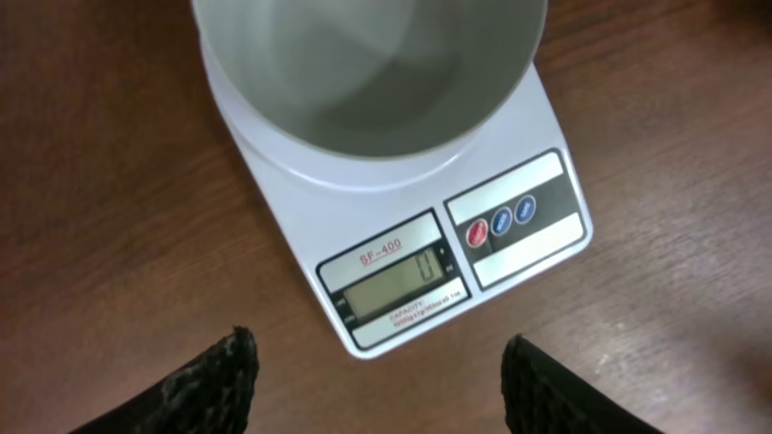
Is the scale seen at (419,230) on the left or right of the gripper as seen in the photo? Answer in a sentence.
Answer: With respect to the fingers, the scale seen at (419,230) is located on the right.
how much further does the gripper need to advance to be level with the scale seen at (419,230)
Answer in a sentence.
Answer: The scale seen at (419,230) lies ahead of the gripper tips, along the gripper axis, by 10.9 cm.
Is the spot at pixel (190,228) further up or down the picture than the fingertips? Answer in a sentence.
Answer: In the picture, the spot at pixel (190,228) appears further up.
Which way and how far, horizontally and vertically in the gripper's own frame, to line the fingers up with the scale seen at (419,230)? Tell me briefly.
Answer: Go 1.7 cm right and 2.3 cm down.
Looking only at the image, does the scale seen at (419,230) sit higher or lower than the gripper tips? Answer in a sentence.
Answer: In the image, the scale seen at (419,230) appears higher than the gripper tips.
